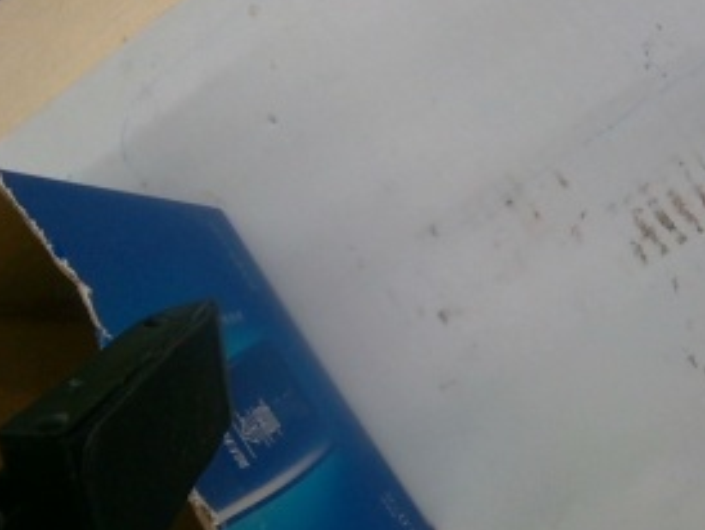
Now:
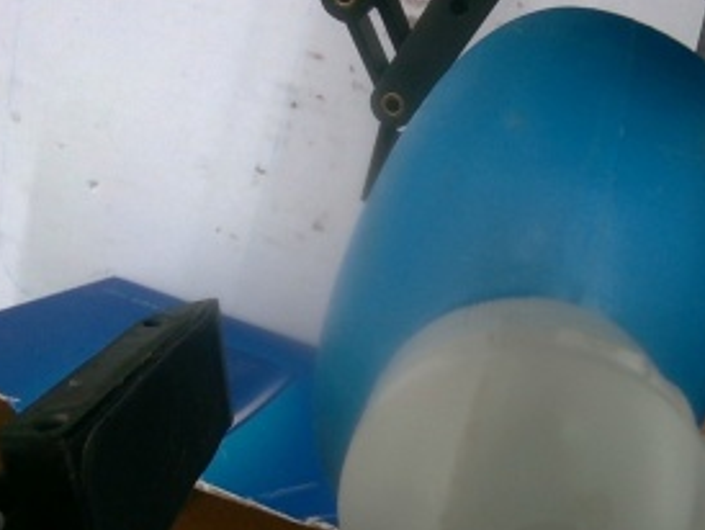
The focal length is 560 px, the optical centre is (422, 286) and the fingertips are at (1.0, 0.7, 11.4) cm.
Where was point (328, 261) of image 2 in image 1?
[429, 354]
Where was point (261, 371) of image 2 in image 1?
[311, 423]
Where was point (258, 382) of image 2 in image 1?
[306, 436]
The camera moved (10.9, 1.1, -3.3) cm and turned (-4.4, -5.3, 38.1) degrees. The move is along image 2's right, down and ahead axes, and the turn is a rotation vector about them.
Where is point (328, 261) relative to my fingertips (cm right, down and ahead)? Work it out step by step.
In image 1: (429, 354)
Lens distortion: small
With the camera's turn undone = (429, 354) rotated by (4.4, 5.3, -38.1) degrees = (504, 279)
Shift in x = 504 - 328 = 176 px
Pixels from centre = 504 - 422 = 82 px
Depth = (focal length · move right - pixels from centre · move ahead) / shift = (560 · 10.9 - 82 · (-3.3)) / 176 = (6104 - (-270.6)) / 176 = 6374.6 / 176 = 36.2 cm
Right of the camera = (x - centre x) · depth / focal length = (328 - 422) · 36.2 / 560 = -6.1 cm
Down from the camera = (y - centre y) · depth / focal length = (261 - 286) · 36.2 / 560 = -1.6 cm
Offset = (right, down, depth) - fingertips = (-6.1, -1.6, 36.2) - (1.0, 0.7, 11.4) = (-7.1, -2.3, 24.8) cm
Would closing now pinch that exact spot? no
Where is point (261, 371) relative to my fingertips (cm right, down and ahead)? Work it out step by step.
In image 1: (311, 423)
Lens distortion: small
With the camera's turn undone = (311, 423) rotated by (4.4, 5.3, -38.1) degrees = (453, 402)
Shift in x = 453 - 261 = 192 px
Pixels from centre = 453 - 422 = 31 px
Depth = (focal length · move right - pixels from centre · move ahead) / shift = (560 · 10.9 - 31 · (-3.3)) / 192 = (6104 - (-102.3)) / 192 = 6206.3 / 192 = 32.3 cm
Right of the camera = (x - centre x) · depth / focal length = (261 - 422) · 32.3 / 560 = -9.3 cm
Down from the camera = (y - centre y) · depth / focal length = (371 - 286) · 32.3 / 560 = 4.9 cm
Offset = (right, down, depth) - fingertips = (-9.3, 4.9, 32.3) - (1.0, 0.7, 11.4) = (-10.3, 4.2, 20.9) cm
Would closing now pinch that exact spot? no
